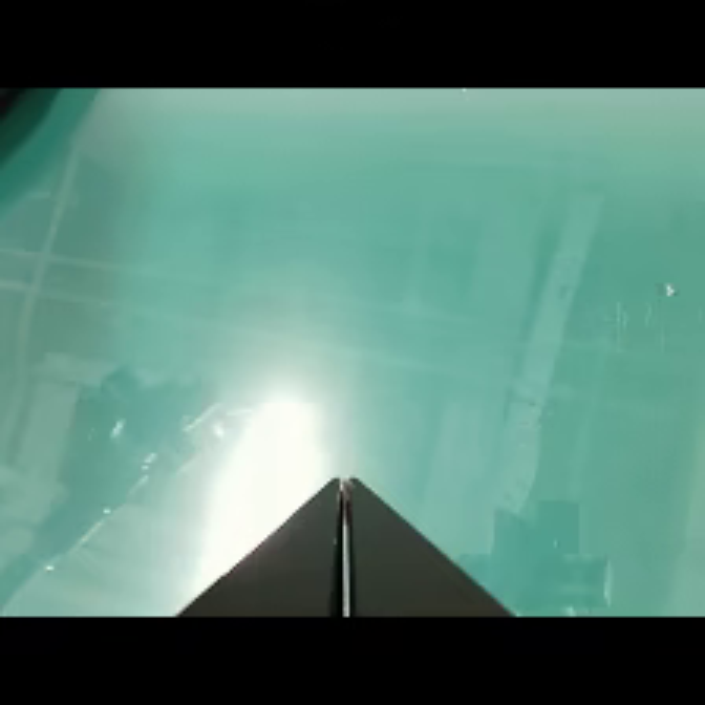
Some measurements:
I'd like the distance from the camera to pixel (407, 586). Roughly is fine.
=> Pixel (407, 586) sits about 11 cm away.
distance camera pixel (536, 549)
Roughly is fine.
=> Close to 37 cm.
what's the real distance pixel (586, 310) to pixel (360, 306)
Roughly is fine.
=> Approximately 12 cm.
